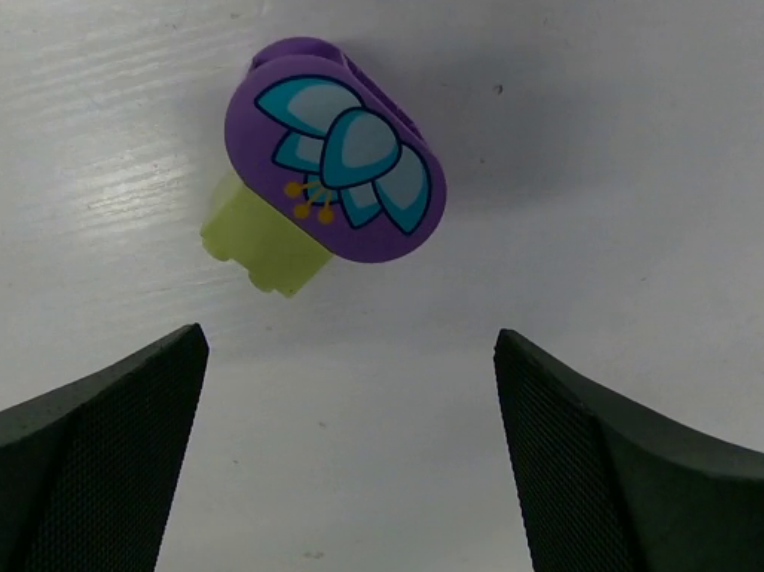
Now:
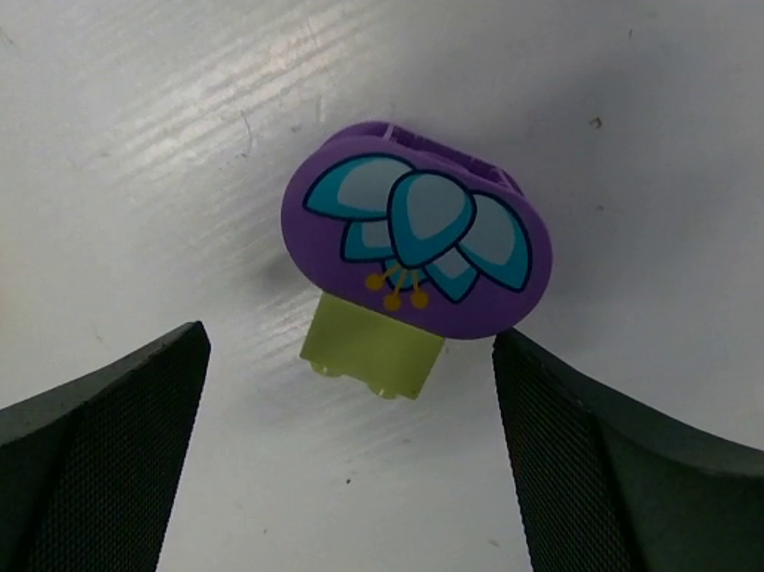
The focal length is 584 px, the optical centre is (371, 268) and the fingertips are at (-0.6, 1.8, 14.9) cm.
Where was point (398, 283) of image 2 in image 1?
[312, 197]
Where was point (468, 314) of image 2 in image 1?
[360, 240]
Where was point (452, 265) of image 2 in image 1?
[363, 196]
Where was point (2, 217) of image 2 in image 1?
out of view
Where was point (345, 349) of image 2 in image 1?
[243, 239]
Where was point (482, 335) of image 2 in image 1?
[365, 260]
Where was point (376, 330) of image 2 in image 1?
[278, 231]
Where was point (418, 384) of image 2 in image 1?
[297, 285]
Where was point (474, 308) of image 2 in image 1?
[367, 237]
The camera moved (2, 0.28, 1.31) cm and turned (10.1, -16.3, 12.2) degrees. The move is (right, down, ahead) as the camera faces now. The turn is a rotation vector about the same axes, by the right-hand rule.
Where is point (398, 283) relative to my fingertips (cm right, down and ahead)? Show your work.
Match in image 1: (312, 197)
Lens distortion: small
Without the rotation = (312, 197) rotated by (-10.1, 16.3, -12.2) degrees = (476, 296)
Disparity in x = 476 - 398 = 78 px
Pixels from centre = 476 - 371 = 105 px
Depth = (focal length * move right - pixels from centre * move ahead) / disparity = (584 * 2 - 105 * 1.31) / 78 = (1168 - 137.55) / 78 = 1030.45 / 78 = 13.2 cm
Right of the camera = (x - centre x) * depth / focal length = (398 - 371) * 13.2 / 584 = 0.6 cm
Down from the camera = (y - centre y) * depth / focal length = (283 - 268) * 13.2 / 584 = 0.3 cm
Offset = (right, down, depth) - fingertips = (0.6, 0.3, 13.2) - (-0.6, 1.8, 14.9) = (1.2, -1.5, -1.7) cm
Between the fingers? no
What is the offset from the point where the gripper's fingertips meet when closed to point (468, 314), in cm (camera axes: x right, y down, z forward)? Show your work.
Match in image 1: (360, 240)
Lens distortion: small
Without the rotation = (360, 240) rotated by (-10.1, 16.3, -12.2) degrees = (535, 329)
Disparity in x = 535 - 468 = 67 px
Pixels from centre = 535 - 371 = 164 px
Depth = (focal length * move right - pixels from centre * move ahead) / disparity = (584 * 2 - 164 * 1.31) / 67 = (1168 - 214.84) / 67 = 953.16 / 67 = 14.2 cm
Right of the camera = (x - centre x) * depth / focal length = (468 - 371) * 14.2 / 584 = 2.4 cm
Down from the camera = (y - centre y) * depth / focal length = (314 - 268) * 14.2 / 584 = 1.1 cm
Offset = (right, down, depth) - fingertips = (2.4, 1.1, 14.2) - (-0.6, 1.8, 14.9) = (3.0, -0.7, -0.7) cm
Between the fingers? maybe
